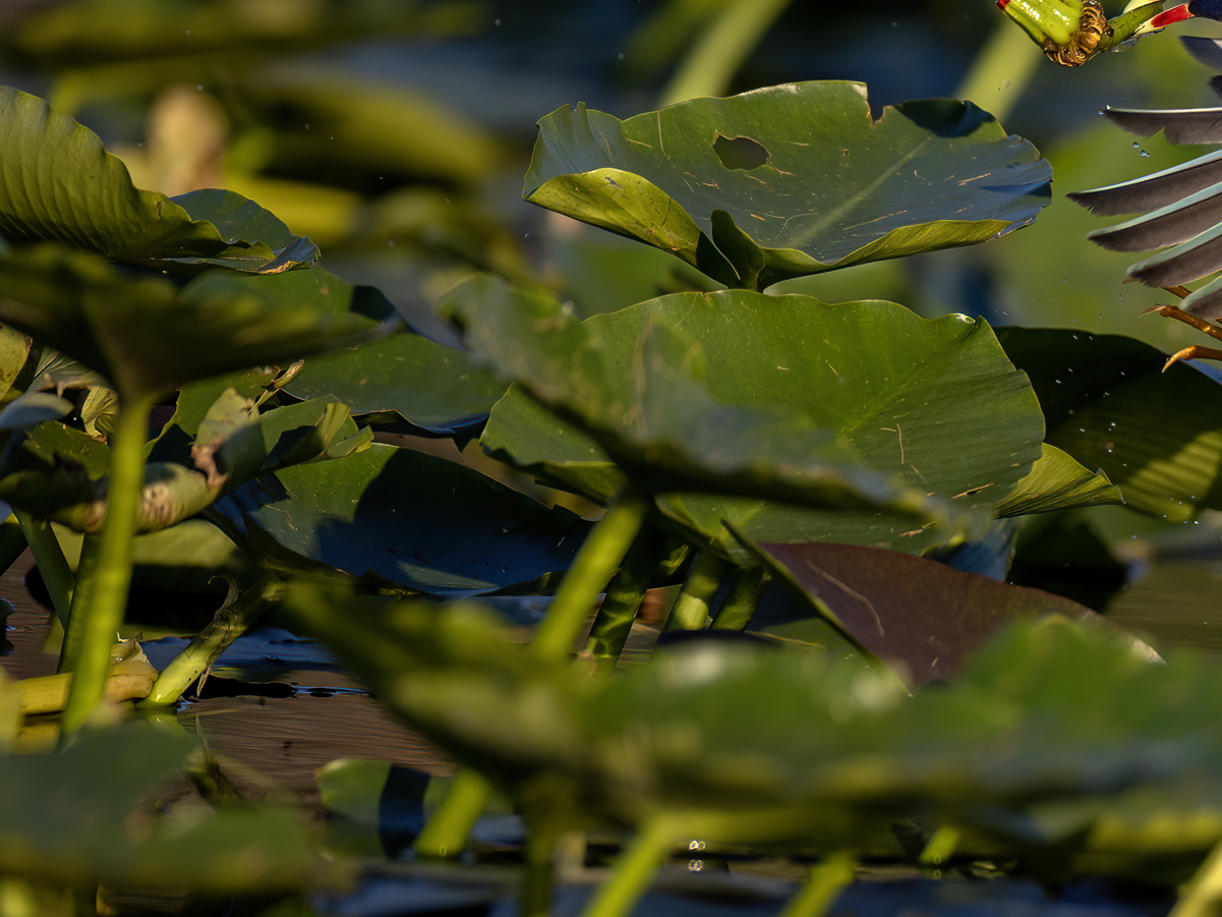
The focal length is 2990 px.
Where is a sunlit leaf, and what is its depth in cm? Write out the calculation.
Location: (790, 178)
Edges: (528, 174), (1048, 182)
Size in pixels = sqrt((1048 - 528)^2 + (182 - 174)^2) = 520 px
Actual size: about 20.5 cm
Depth = focal length * actual size / size in pixels = 2990 * 20.5 / 520 = 117.9 cm
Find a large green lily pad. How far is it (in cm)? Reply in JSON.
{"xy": [813, 726], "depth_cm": 77.7}
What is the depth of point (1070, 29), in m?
1.34
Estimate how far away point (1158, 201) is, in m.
1.15
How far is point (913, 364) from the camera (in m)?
1.09
